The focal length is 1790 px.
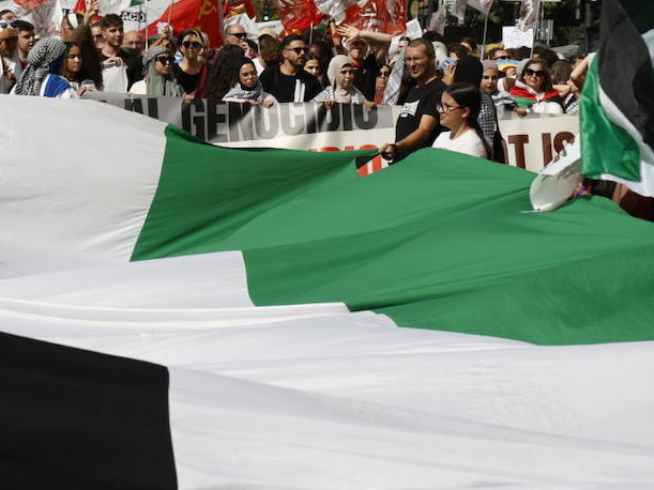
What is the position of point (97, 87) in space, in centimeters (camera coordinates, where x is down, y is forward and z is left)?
(-107, 1204, 155)

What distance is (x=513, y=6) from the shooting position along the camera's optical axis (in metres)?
70.1

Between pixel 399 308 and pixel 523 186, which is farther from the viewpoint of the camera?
pixel 523 186

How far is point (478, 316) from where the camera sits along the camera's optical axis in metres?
5.92

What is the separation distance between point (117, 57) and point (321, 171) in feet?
21.5

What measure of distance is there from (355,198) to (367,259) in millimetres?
1359

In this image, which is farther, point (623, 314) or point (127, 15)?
point (127, 15)

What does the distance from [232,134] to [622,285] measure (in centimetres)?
570

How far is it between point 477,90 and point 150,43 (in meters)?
10.5

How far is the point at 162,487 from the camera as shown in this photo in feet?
12.2

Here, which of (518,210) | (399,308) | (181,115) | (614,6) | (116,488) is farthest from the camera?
(181,115)

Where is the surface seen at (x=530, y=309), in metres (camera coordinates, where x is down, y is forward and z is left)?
(0.21, 5.89, -0.67)

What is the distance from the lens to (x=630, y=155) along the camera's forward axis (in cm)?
512

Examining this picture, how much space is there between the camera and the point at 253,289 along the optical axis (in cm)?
681

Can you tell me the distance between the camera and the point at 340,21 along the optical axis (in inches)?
992

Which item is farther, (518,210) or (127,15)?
(127,15)

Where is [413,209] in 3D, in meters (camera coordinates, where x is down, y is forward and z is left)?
(-0.16, 7.97, -0.38)

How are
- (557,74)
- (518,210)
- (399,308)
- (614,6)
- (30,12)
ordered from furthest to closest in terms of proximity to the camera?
(30,12) > (557,74) > (518,210) > (399,308) > (614,6)

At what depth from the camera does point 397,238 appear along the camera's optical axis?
7.24m

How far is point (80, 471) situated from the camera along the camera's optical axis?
146 inches

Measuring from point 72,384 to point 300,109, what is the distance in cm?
785

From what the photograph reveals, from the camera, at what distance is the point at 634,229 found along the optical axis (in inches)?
270

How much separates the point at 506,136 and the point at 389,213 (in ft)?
11.2
